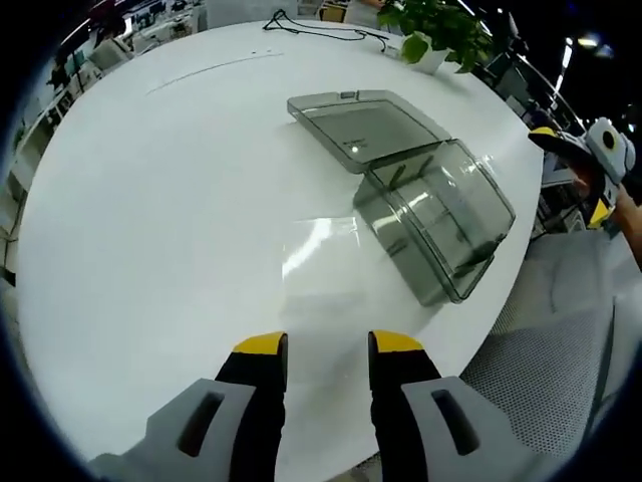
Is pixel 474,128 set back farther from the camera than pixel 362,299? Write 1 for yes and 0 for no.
1

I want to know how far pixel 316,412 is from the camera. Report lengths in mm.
110 mm.

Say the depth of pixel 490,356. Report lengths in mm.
147 mm.

